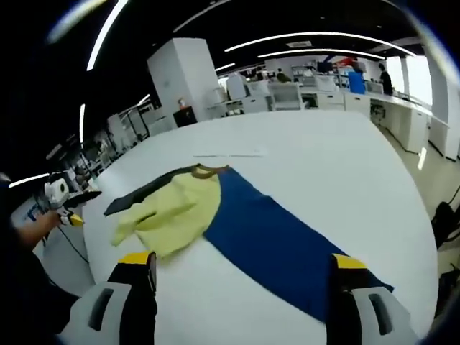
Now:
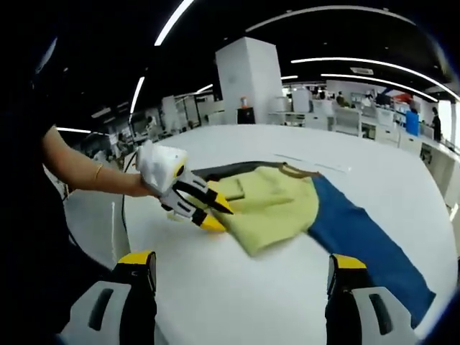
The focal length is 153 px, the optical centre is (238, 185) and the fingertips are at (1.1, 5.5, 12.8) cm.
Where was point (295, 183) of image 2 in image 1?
[201, 185]
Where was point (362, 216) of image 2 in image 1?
[268, 205]
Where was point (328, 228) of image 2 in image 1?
[225, 228]
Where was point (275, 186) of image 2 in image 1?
[182, 193]
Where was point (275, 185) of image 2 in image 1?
[182, 192]
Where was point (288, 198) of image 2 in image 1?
[190, 203]
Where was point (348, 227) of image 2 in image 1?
[249, 221]
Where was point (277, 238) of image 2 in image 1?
[175, 248]
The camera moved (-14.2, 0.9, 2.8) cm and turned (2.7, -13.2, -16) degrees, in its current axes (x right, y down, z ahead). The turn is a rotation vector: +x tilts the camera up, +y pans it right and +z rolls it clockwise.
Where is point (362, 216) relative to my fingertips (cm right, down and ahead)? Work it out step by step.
Same point in image 1: (268, 205)
Lens distortion: too large to triangulate
Depth ≈ 22.2 cm
Right of the camera ≈ 24.3 cm
Down from the camera ≈ 6.2 cm
From the fingertips = (right, down, depth) - fingertips = (24.3, 6.2, 22.2) - (1.1, 5.5, 12.8) = (23.2, 0.7, 9.4) cm
Between the fingers? no
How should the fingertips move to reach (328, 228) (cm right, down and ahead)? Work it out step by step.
Same point in image 1: (225, 228)
Lens distortion: too large to triangulate
Depth ≈ 22.6 cm
Right of the camera ≈ 15.7 cm
Down from the camera ≈ 7.7 cm
From the fingertips = (right, down, depth) - fingertips = (15.7, 7.7, 22.6) - (1.1, 5.5, 12.8) = (14.6, 2.2, 9.8) cm
Between the fingers? no
